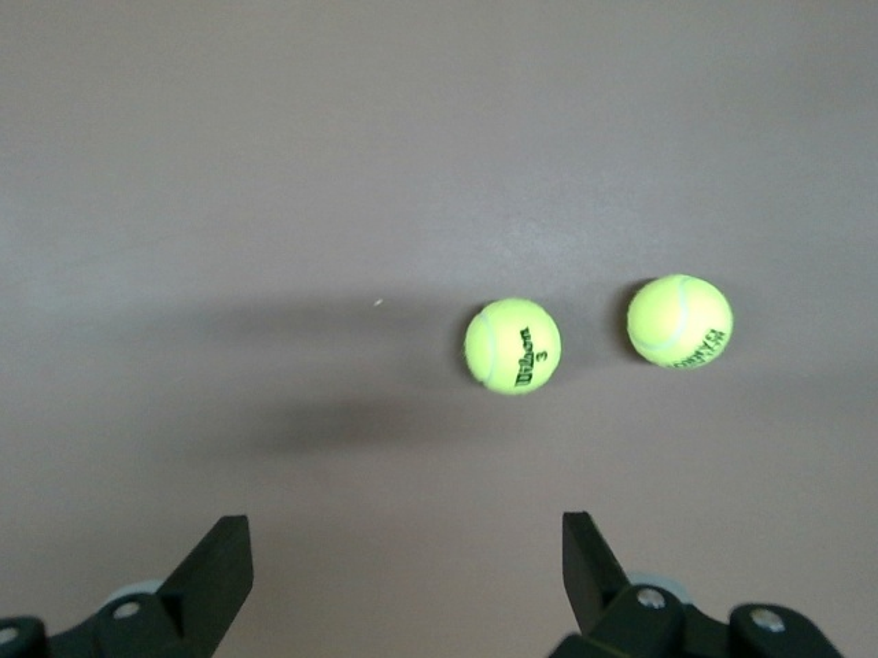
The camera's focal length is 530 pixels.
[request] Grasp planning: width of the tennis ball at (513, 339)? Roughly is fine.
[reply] 0.07 meters
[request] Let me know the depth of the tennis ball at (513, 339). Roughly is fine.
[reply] 0.36 meters
